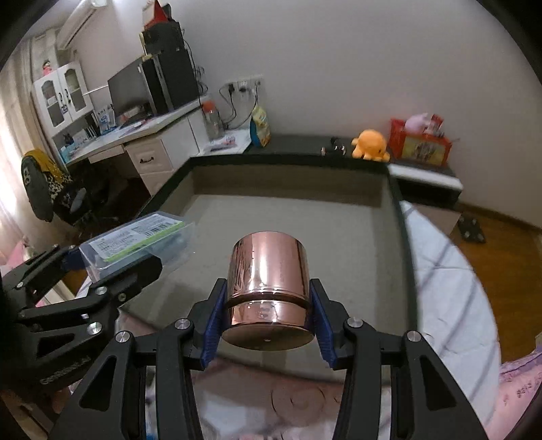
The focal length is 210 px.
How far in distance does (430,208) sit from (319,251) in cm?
95.4

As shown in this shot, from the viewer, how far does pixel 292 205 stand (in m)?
0.246

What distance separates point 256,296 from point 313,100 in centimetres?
118.6

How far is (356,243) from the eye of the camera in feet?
0.641

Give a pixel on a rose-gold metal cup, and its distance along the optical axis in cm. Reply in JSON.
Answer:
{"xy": [268, 288], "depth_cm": 8.0}

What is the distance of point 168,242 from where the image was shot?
0.139m

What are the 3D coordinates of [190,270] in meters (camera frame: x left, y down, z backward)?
(0.078, 0.040, -0.202)

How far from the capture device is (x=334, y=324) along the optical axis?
0.228 feet

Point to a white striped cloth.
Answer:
(450, 288)

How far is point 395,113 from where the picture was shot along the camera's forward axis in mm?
850

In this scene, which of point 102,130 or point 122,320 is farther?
point 102,130

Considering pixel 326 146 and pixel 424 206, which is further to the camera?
pixel 326 146

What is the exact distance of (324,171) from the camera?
0.236m

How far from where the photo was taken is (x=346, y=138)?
40.66 inches

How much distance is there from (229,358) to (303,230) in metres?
0.143

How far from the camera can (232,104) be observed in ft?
3.579

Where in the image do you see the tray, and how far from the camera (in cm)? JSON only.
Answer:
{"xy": [403, 237], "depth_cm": 14.2}

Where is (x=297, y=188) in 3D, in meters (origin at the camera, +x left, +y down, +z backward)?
(-0.039, -0.054, -0.257)

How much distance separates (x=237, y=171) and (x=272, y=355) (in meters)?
0.223

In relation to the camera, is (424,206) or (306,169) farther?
(424,206)
